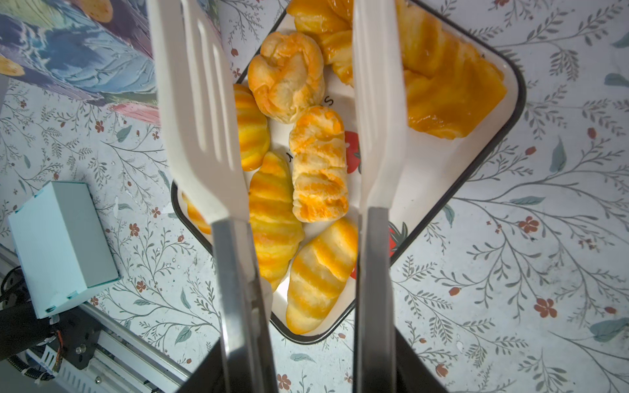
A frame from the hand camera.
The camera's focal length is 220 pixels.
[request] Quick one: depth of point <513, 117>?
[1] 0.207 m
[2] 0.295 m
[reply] 1
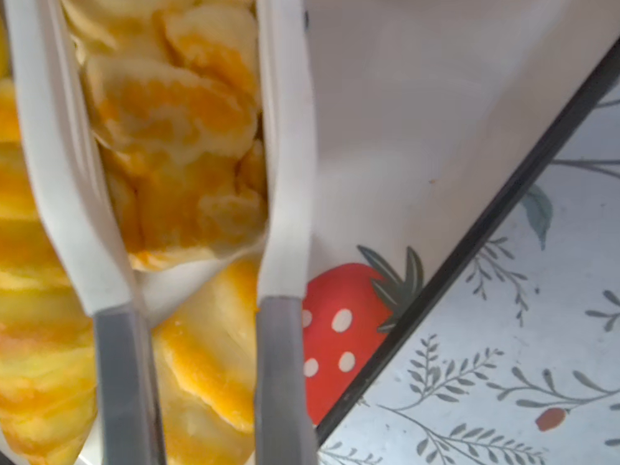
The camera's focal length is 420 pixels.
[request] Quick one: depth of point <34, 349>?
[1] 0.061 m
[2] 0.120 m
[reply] 2
